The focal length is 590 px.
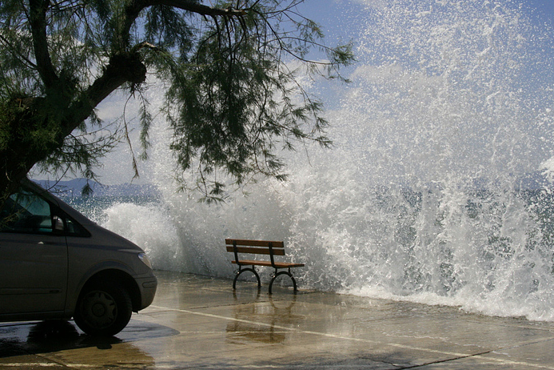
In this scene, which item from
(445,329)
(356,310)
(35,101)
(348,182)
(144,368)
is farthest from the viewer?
(348,182)

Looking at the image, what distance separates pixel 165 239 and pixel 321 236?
6535mm

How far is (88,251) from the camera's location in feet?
23.4

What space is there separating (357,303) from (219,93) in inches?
218

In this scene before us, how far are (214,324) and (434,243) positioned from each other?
516cm

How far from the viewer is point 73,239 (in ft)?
23.2

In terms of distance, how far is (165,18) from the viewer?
261 inches

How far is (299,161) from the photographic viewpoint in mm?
14565

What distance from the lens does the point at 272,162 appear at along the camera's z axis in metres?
6.42

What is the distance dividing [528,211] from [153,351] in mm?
7237

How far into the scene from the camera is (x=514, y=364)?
19.2 feet

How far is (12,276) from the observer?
649 centimetres

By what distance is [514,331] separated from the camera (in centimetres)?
761

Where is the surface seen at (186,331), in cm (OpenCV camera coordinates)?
(-119, 194, 780)

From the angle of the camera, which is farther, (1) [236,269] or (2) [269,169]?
(1) [236,269]

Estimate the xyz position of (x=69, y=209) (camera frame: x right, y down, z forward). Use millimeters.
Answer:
(-2566, 301, 7301)

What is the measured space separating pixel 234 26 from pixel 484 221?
686 centimetres

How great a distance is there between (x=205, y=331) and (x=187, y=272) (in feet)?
27.4

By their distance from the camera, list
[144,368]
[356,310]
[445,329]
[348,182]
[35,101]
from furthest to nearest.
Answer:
[348,182]
[356,310]
[445,329]
[144,368]
[35,101]

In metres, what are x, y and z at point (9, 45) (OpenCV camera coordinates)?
(-2.05, -1.07, 4.50)

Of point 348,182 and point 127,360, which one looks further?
point 348,182

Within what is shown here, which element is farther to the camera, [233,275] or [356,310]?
[233,275]

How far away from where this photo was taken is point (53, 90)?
13.9 ft
